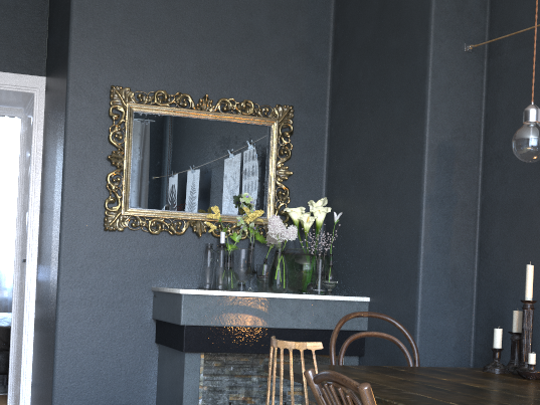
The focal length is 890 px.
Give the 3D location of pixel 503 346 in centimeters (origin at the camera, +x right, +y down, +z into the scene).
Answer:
(103, 64, 396)

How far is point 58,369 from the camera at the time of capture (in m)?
4.57

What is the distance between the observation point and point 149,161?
480 centimetres

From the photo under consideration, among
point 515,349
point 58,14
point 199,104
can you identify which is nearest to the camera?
point 515,349

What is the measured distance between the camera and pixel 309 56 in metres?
5.20

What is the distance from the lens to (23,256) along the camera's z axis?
21.4 feet

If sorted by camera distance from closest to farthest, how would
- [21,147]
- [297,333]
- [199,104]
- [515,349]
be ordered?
[515,349] → [297,333] → [199,104] → [21,147]

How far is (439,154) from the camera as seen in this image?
13.7ft

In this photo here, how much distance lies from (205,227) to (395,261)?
43.6 inches

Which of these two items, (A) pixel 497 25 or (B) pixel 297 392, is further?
(B) pixel 297 392

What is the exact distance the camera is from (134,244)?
4.76 metres

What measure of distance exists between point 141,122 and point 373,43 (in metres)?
1.29

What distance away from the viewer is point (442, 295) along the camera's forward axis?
414cm

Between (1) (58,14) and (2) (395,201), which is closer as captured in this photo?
(2) (395,201)

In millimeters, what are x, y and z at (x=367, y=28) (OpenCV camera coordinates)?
(511, -911, 4833)

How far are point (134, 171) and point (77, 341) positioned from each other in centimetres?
95

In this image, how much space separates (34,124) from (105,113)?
116cm

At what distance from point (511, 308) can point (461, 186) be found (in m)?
0.63

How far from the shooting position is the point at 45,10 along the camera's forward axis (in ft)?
19.1

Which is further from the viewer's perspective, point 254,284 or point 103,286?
point 254,284

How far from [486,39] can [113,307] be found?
90.4 inches

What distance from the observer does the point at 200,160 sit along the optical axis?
16.1ft

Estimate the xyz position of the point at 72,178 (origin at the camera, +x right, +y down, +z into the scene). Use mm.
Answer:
(-1036, -127, 4670)
